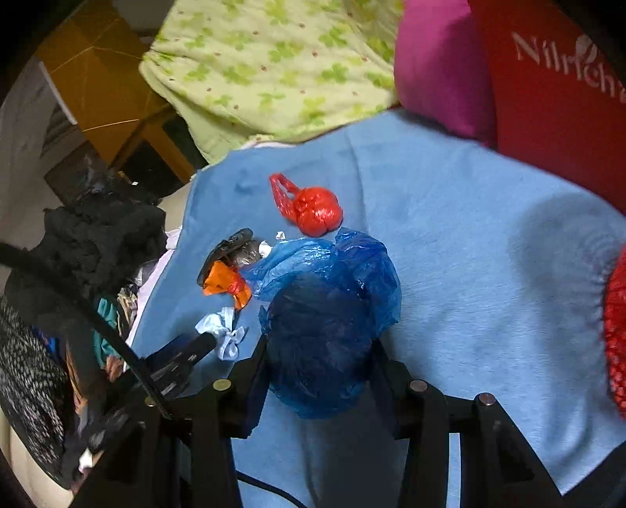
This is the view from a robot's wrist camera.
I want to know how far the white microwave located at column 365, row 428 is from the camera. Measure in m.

I don't see the white microwave anywhere in the frame.

Give the pixel coordinates of a blue plastic bag.

column 332, row 313

